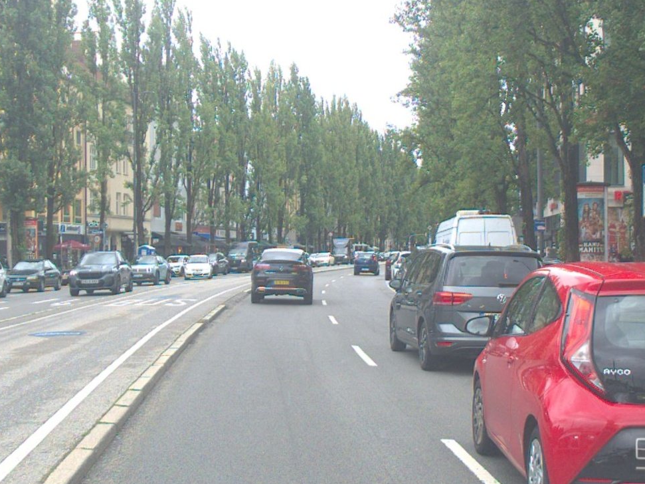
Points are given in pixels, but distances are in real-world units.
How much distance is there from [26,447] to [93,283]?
33.1 metres

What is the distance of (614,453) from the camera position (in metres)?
5.52

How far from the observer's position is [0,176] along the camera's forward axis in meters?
66.1

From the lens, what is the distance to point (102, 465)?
7446 mm

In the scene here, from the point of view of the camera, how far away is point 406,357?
1604cm

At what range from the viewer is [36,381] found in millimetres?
11361

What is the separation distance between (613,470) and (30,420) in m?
5.04

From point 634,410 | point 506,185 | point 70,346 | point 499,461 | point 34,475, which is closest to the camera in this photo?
point 634,410

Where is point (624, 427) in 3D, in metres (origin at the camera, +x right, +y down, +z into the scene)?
(1.52, 0.89, 5.48)

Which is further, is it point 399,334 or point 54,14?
point 54,14

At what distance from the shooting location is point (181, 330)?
62.7ft

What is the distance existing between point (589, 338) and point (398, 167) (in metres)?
73.4

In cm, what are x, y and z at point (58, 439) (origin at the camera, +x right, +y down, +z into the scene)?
(-197, 141, 794)

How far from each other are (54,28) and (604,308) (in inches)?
2709

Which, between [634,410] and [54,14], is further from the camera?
[54,14]

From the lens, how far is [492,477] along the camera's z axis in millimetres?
7445

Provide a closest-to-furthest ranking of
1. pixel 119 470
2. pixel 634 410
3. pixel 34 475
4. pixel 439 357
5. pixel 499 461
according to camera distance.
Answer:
pixel 634 410, pixel 34 475, pixel 119 470, pixel 499 461, pixel 439 357

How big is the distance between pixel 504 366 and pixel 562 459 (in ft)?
6.53

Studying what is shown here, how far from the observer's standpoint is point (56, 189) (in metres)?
71.9

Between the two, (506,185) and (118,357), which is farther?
(506,185)

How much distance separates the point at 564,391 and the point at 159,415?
500 centimetres

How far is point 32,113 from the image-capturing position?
66.9 m

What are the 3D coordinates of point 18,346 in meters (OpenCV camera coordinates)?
(-4.46, 1.47, 15.59)
